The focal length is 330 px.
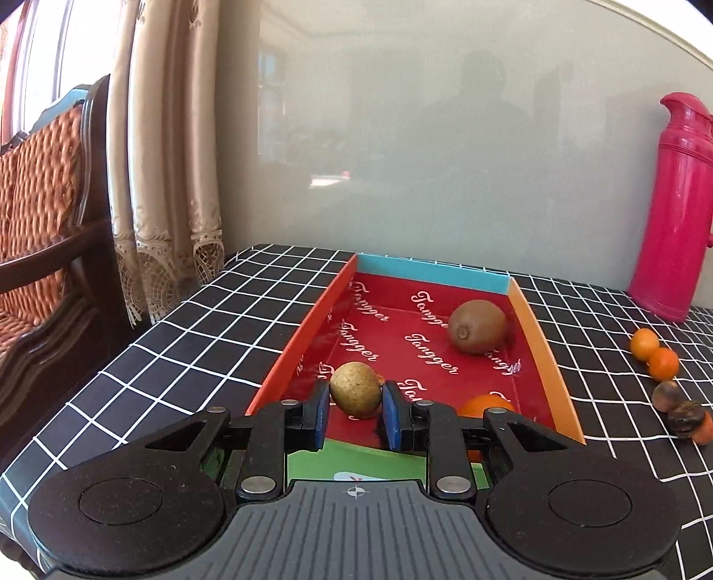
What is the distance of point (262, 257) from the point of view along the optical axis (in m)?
0.479

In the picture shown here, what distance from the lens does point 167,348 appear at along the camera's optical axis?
10.52 inches

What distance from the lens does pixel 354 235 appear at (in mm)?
556

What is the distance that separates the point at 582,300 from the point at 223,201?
25.08 inches

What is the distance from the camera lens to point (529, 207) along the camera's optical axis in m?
0.468

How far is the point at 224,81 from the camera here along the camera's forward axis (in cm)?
47.2

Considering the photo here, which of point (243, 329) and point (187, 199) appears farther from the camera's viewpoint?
point (187, 199)

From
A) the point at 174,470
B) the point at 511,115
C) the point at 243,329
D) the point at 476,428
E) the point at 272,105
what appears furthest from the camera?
the point at 272,105

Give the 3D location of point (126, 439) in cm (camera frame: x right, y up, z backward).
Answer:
(-15.5, -8.9, -17.2)

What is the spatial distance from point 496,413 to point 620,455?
0.189m

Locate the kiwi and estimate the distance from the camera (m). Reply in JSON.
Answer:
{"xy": [477, 326], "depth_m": 0.263}

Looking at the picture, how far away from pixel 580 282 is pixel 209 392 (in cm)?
58.3

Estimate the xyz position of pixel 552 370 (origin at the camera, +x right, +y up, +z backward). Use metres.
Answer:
(0.124, -0.040, -0.182)

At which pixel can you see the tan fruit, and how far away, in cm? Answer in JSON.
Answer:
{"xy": [355, 389], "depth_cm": 12.9}

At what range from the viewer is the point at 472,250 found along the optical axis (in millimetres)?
522

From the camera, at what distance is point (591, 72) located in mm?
334

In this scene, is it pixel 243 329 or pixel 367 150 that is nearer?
pixel 243 329

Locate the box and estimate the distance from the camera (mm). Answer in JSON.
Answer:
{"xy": [546, 352], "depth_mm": 197}

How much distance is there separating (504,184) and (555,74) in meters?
0.219

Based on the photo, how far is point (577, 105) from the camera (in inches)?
14.58
